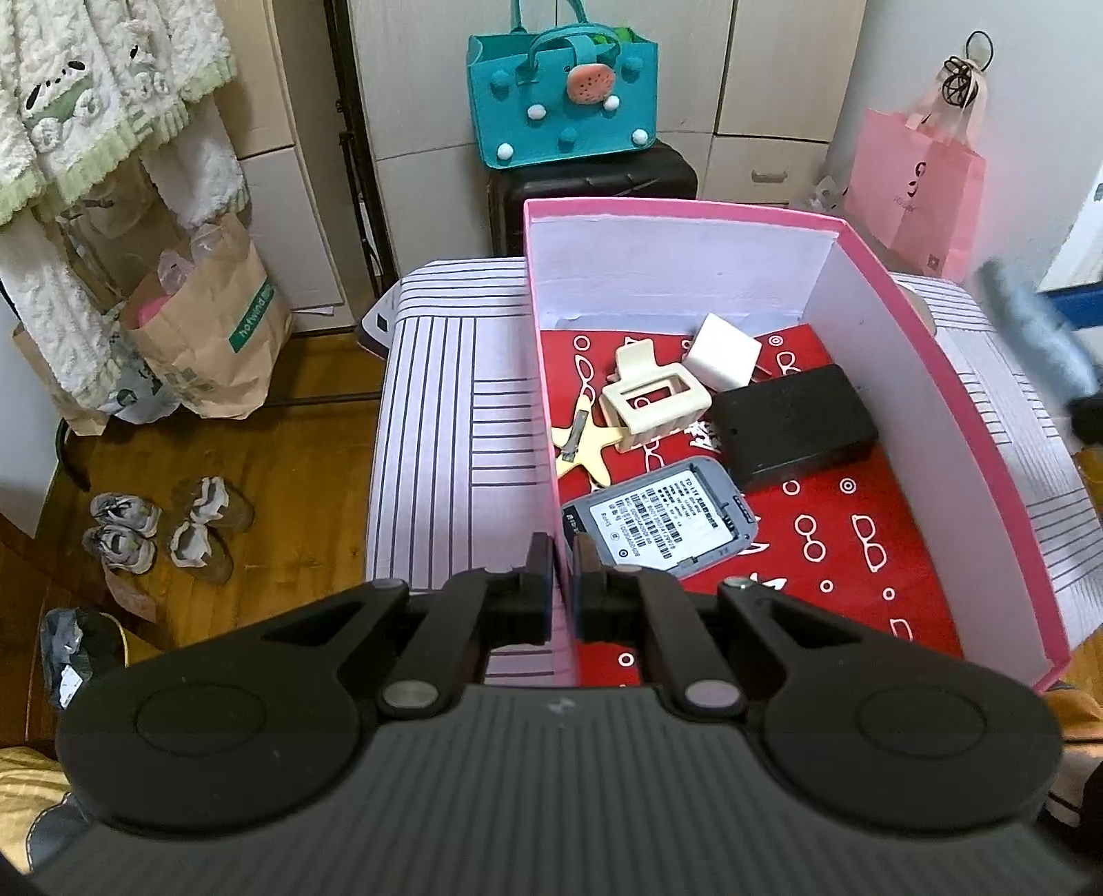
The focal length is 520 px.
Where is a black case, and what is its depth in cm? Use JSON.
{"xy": [656, 172], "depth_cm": 79.5}
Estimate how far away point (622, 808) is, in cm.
4.2
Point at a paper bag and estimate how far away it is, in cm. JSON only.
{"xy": [216, 337], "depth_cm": 79.2}
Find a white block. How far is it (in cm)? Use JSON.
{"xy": [722, 355], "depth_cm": 29.9}
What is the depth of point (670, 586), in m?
0.096
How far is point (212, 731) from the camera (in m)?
0.045
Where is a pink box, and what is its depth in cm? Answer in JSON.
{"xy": [649, 265], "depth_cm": 29.7}
